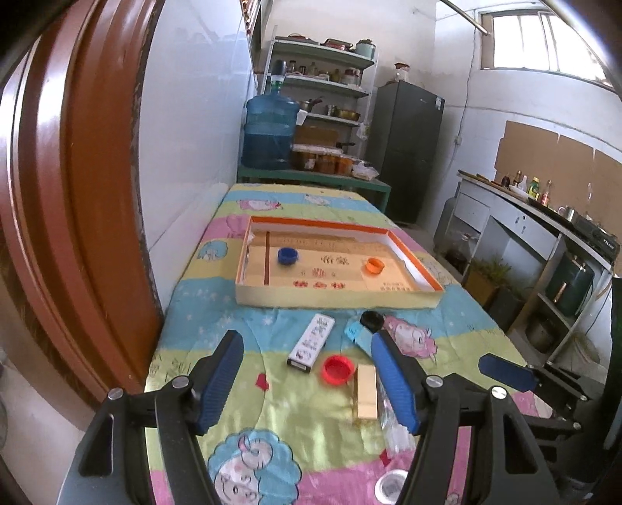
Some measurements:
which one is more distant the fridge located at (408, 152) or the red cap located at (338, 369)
The fridge.
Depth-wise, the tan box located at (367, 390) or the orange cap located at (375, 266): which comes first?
The tan box.
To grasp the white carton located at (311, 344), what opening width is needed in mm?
About 25mm.
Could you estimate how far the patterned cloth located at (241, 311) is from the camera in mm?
About 272mm.
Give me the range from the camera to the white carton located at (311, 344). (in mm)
About 238mm.
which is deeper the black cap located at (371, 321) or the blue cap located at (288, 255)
The blue cap.
